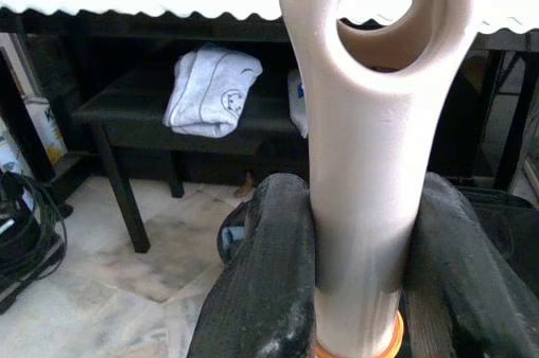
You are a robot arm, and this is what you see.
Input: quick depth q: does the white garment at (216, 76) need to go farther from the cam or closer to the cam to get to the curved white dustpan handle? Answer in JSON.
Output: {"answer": "closer"}
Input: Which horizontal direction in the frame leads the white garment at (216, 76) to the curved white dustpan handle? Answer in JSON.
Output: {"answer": "right"}
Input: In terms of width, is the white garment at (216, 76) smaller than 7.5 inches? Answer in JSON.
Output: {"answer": true}
